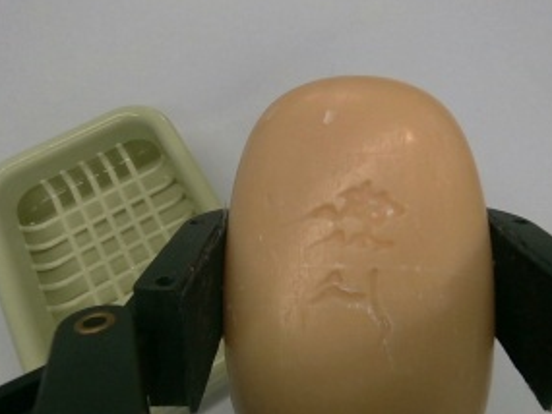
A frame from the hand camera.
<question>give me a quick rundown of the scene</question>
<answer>A close-up of dark gripper fingers on either side of a rounded, tan object with worn markings on its face. Behind it on the left is a pale green tray with a grid bottom. The background is a plain light grey surface.</answer>
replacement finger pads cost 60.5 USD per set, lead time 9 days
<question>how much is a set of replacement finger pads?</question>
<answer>60.5 USD</answer>
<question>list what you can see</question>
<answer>A tan soap-like bar, a pale green gridded dish, the dark gripper fingers and a plain light grey surface.</answer>
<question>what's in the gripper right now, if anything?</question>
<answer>It's holding a smooth, rounded orange-tan object that looks like a bar of soap.</answer>
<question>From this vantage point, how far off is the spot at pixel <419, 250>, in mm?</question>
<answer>75 millimetres</answer>
